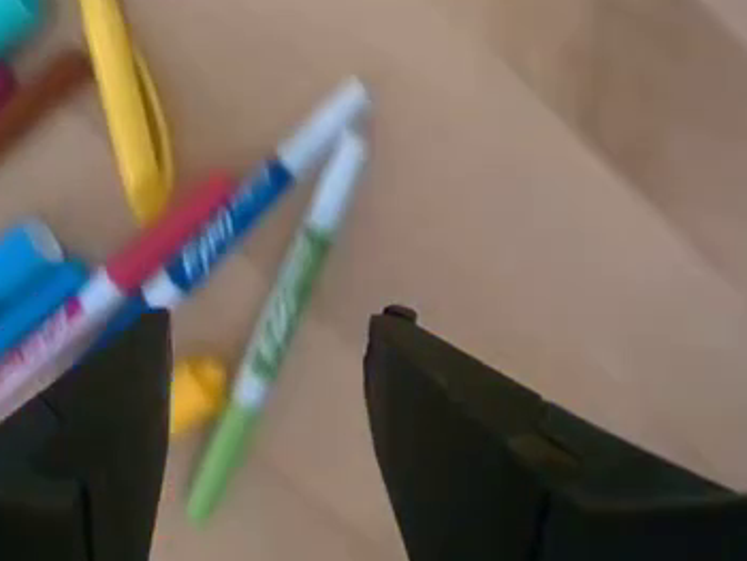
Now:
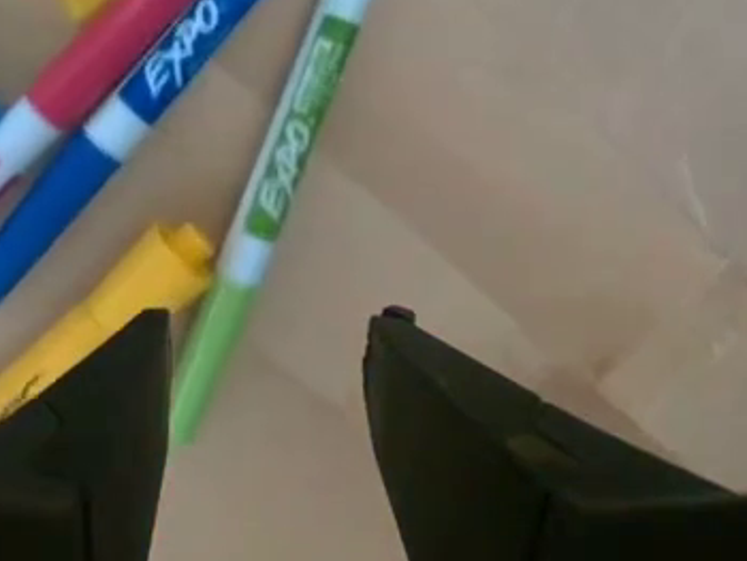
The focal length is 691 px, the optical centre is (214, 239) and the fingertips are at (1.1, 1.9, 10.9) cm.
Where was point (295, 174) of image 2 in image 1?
[286, 333]
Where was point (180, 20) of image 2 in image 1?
[207, 226]
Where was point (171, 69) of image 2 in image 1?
[200, 257]
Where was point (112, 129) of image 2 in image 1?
[160, 294]
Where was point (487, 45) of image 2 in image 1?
[430, 251]
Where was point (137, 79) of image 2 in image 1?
[178, 263]
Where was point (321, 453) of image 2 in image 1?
[311, 543]
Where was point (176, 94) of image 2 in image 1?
[203, 273]
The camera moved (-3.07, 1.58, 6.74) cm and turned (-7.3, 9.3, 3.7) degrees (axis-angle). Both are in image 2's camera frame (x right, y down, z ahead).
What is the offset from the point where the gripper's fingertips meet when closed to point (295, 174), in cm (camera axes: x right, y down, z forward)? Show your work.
Match in image 1: (286, 333)
Lens distortion: small
Without the rotation = (286, 333) rotated by (7.3, -9.3, -3.7) degrees = (176, 243)
Shift in x = 176 − 295 = -119 px
Pixels from centre = 176 − 214 = -38 px
Depth = (focal length × move right − pixels from centre × move ahead) ÷ shift = (691 × (-3.07) − (-38) × 6.74) ÷ (-119) = (-2121.37 − (-256.12)) ÷ (-119) = -1865.25 ÷ (-119) = 15.7 cm
Right of the camera = (x − centre x) × depth ÷ focal length = (295 − 214) × 15.7 ÷ 691 = 1.8 cm
Down from the camera = (y − centre y) × depth ÷ focal length = (174 − 239) × 15.7 ÷ 691 = -1.5 cm
Offset = (right, down, depth) − fingertips = (1.8, -1.5, 15.7) − (1.1, 1.9, 10.9) = (0.7, -3.4, 4.8) cm
Between the fingers? no
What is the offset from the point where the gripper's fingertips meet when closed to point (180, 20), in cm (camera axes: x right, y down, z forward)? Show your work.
Match in image 1: (207, 226)
Lens distortion: small
Without the rotation = (207, 226) rotated by (7.3, -9.3, -3.7) degrees = (89, 140)
Shift in y = 140 − 20 = 120 px
Pixels from centre = 140 − 239 = -99 px
Depth = (focal length × move down − pixels from centre × move ahead) ÷ shift = (691 × 1.58 − (-99) × 6.74) ÷ 120 = (1091.78 − (-667.26)) ÷ 120 = 1759.04 ÷ 120 = 14.7 cm
Right of the camera = (x − centre x) × depth ÷ focal length = (180 − 214) × 14.7 ÷ 691 = -0.7 cm
Down from the camera = (y − centre y) × depth ÷ focal length = (20 − 239) × 14.7 ÷ 691 = -4.7 cm
Offset = (right, down, depth) − fingertips = (-0.7, -4.7, 14.7) − (1.1, 1.9, 10.9) = (-1.8, -6.6, 3.8) cm
Between the fingers? no
